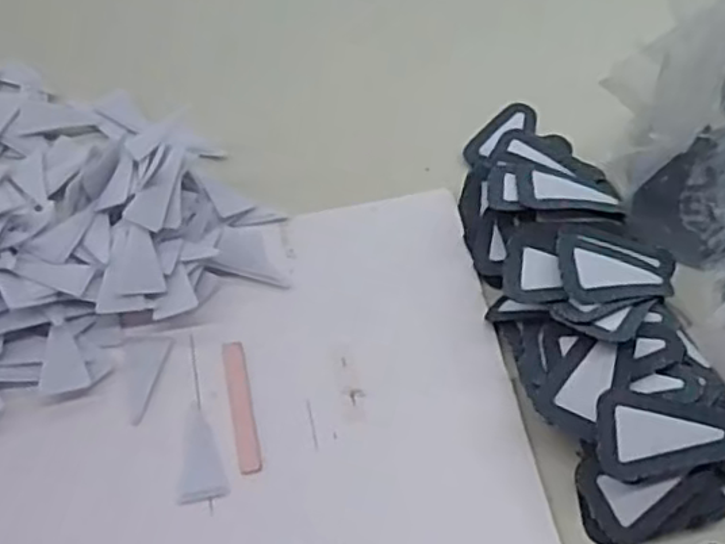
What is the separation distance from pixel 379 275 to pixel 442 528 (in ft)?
0.484

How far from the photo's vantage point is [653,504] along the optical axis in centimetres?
36.7

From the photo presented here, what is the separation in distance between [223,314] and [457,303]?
0.132 metres

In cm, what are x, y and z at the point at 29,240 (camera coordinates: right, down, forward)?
(-18.5, -1.8, 43.8)

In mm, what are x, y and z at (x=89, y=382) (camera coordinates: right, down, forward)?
(-143, 58, 413)

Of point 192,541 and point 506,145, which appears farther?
point 506,145

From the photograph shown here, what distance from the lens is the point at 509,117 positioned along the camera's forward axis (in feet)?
1.698

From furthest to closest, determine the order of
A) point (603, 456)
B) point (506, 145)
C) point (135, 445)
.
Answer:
point (506, 145)
point (135, 445)
point (603, 456)

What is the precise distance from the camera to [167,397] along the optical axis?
1.354 ft

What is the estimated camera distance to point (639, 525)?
0.367 meters

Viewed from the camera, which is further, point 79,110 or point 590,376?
point 79,110

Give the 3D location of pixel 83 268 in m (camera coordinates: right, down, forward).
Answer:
(-0.154, -0.002, 0.435)

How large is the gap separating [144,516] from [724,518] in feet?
0.940

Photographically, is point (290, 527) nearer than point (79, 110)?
Yes

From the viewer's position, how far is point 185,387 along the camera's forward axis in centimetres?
41.6

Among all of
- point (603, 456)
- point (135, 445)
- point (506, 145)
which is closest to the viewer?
point (603, 456)

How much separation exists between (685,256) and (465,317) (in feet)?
0.406

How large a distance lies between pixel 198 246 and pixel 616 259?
0.762 ft

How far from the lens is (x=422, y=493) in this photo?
15.26 inches

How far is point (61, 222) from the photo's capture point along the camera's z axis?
45.4 centimetres

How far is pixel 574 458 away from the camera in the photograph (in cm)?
39.6

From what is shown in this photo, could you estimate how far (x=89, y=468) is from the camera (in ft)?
1.294

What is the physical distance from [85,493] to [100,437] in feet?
0.093
